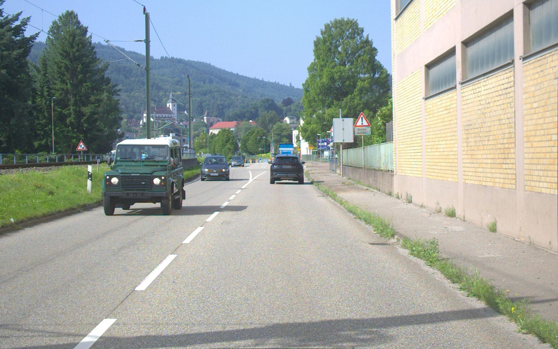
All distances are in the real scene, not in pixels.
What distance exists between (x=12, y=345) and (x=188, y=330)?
5.20ft

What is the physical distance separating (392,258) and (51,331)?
725 centimetres

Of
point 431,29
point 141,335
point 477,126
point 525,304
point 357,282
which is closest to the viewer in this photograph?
point 141,335

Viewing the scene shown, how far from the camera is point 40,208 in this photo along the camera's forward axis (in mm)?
23045

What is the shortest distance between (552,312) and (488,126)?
33.8ft

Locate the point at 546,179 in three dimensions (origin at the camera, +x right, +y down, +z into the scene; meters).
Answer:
(4.02, 0.13, 14.88)

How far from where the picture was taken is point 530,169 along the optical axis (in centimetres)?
1584

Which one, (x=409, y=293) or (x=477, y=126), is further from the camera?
(x=477, y=126)

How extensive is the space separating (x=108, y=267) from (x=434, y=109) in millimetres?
14598

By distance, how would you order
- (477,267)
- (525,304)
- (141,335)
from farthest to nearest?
(477,267)
(525,304)
(141,335)

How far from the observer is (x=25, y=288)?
11480 millimetres

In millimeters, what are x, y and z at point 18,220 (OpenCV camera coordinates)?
(-5243, 992, 20164)

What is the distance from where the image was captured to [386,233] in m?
19.3

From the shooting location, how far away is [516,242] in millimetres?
15984

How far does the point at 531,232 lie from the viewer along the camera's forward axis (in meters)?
15.9

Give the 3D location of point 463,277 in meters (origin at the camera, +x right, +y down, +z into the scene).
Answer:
(2.18, 1.24, 11.70)

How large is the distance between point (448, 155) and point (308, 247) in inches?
335

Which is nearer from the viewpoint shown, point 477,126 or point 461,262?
point 461,262

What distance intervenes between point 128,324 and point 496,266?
5.78m

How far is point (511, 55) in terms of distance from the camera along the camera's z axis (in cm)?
1732

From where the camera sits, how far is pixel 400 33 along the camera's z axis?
33121 mm

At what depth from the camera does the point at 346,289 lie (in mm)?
11344
